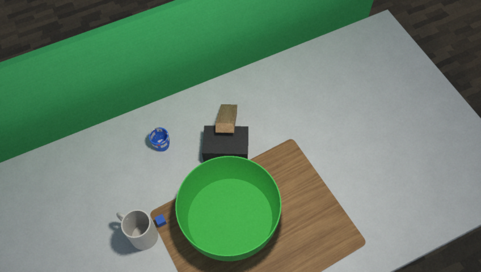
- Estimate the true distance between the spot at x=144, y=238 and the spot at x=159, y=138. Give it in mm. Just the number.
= 316
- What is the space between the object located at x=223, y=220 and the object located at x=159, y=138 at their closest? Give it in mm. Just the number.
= 139
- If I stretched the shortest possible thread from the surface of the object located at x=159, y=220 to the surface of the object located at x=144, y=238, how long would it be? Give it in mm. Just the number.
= 8
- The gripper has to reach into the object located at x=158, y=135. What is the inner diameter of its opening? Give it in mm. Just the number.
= 47
